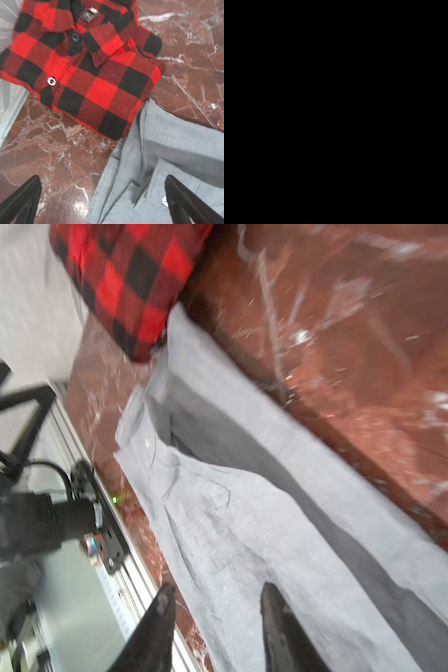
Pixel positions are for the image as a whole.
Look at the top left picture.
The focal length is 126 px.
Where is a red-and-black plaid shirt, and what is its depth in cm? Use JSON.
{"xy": [79, 73], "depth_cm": 20.5}
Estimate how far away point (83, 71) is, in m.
0.21
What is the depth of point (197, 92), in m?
0.25
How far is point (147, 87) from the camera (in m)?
0.20
